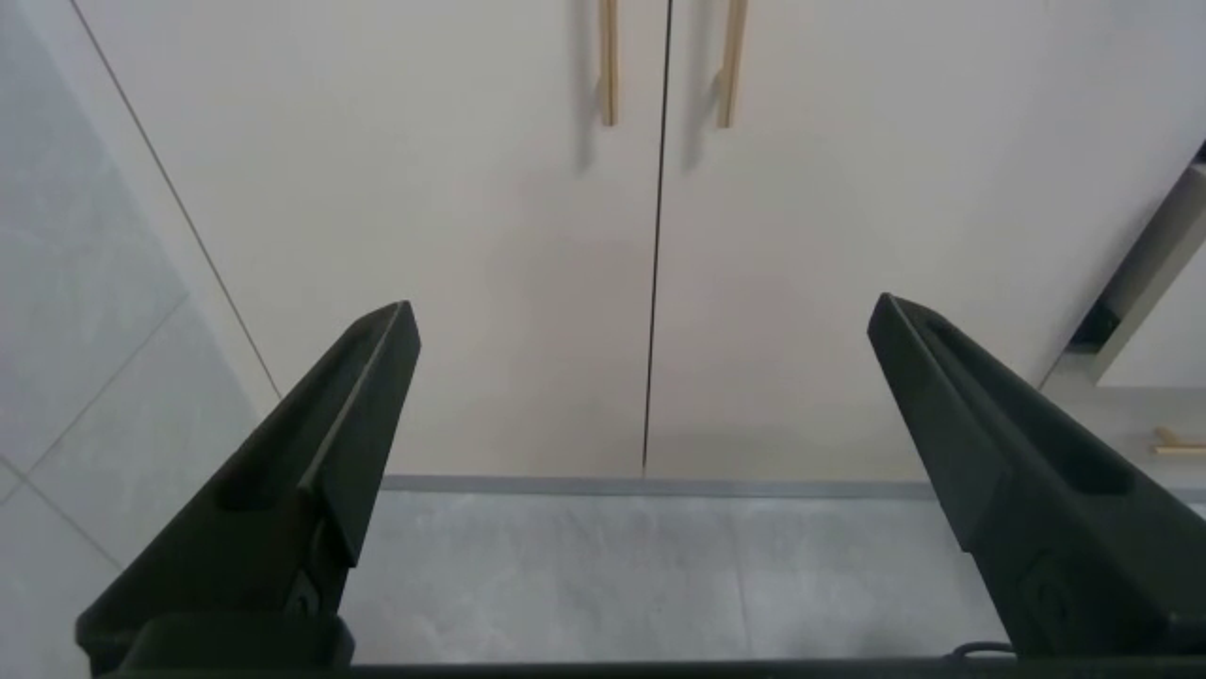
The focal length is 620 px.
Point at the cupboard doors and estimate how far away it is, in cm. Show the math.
Pixel: (792, 225)
Opposite edges: (660, 240), (1133, 240)
Span in the image = 1133 - 660 = 473 px
Real span ~ 41.3 cm
Depth = focal length * real span / span in the image = 620 * 41.3 / 473 = 54.1 cm
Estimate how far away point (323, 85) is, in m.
0.44
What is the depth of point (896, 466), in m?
0.75
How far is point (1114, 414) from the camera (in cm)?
62.5
